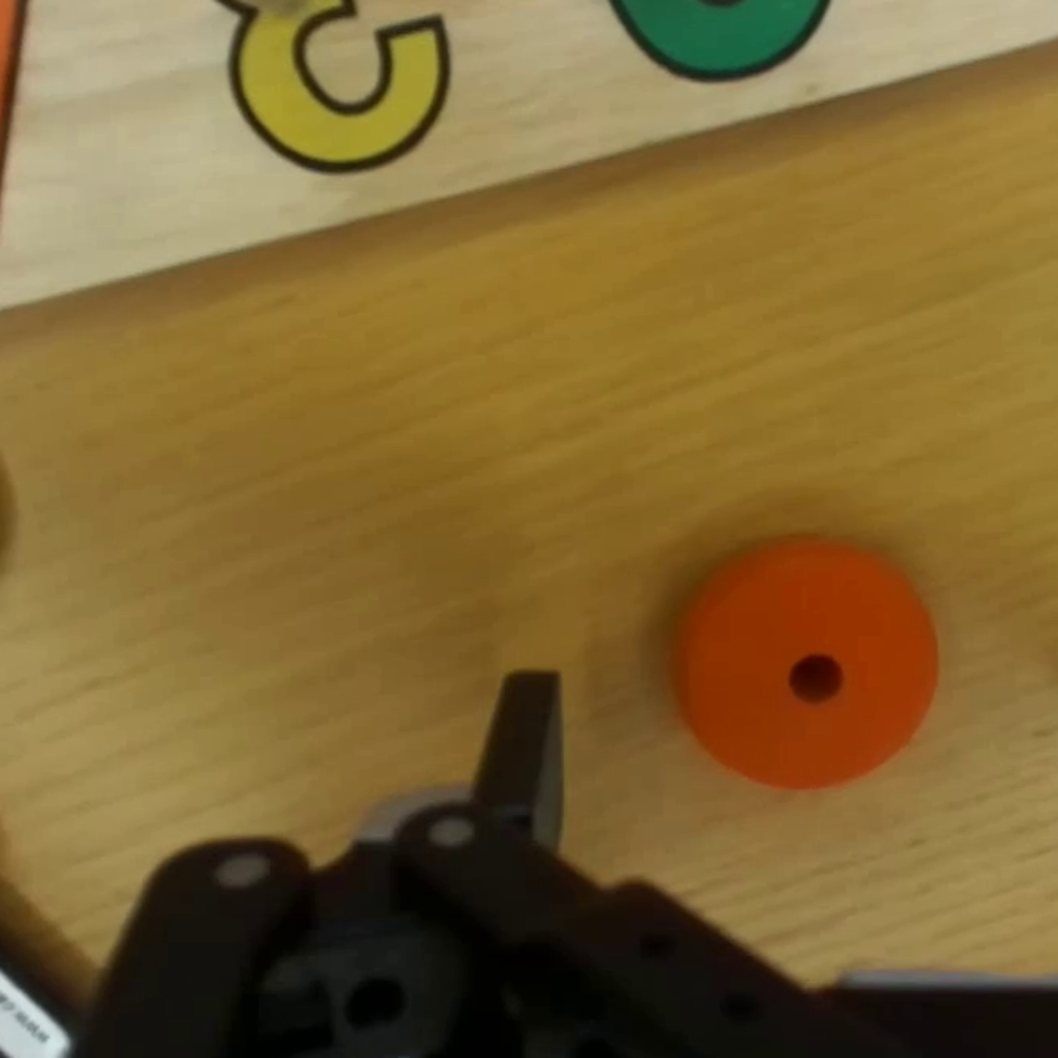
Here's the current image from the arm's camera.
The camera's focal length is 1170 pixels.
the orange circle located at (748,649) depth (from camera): 16.0 centimetres
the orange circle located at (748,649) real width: 3.7 centimetres
